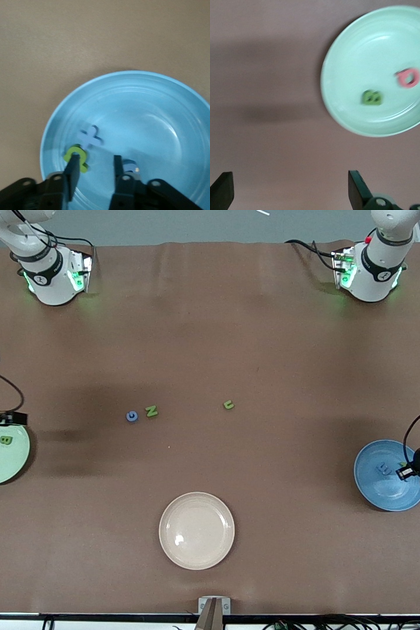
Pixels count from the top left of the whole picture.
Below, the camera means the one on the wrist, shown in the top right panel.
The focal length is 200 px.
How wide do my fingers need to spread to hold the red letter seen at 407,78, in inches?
1.4 in

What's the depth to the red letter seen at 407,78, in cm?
30.9 cm

